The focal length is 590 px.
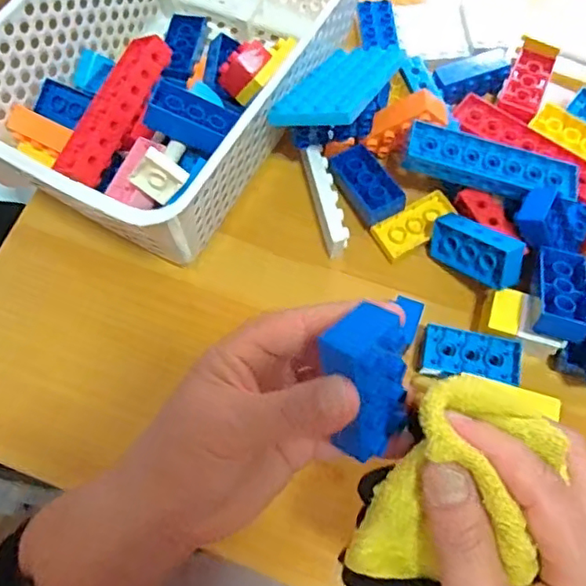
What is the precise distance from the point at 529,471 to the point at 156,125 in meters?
0.310

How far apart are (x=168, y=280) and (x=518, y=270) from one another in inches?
10.74

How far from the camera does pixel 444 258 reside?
45.1cm

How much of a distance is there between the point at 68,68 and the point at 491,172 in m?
0.352

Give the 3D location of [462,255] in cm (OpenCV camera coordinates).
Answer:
(12.2, -2.8, 43.1)

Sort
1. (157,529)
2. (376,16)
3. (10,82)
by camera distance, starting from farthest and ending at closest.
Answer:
(376,16) → (10,82) → (157,529)

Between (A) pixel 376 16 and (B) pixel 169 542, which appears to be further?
(A) pixel 376 16

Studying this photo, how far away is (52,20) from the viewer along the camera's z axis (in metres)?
0.444

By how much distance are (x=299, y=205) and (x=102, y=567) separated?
0.304 meters

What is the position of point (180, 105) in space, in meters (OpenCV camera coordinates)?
(-0.079, -0.133, 0.406)

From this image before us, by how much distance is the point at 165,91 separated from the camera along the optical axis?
1.336ft

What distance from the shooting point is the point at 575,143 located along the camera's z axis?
1.562 feet

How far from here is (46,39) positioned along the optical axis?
447mm

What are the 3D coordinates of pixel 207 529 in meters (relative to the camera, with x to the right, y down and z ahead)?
(-0.040, 0.107, 0.278)

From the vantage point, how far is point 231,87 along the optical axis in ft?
1.477

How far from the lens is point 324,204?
1.432 ft

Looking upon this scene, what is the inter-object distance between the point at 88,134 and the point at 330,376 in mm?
278

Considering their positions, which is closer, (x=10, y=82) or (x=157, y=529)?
(x=157, y=529)

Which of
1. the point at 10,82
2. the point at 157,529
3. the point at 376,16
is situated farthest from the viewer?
the point at 376,16

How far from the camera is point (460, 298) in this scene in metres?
0.482

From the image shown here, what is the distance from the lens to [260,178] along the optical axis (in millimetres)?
483

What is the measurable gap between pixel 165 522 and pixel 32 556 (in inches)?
2.80
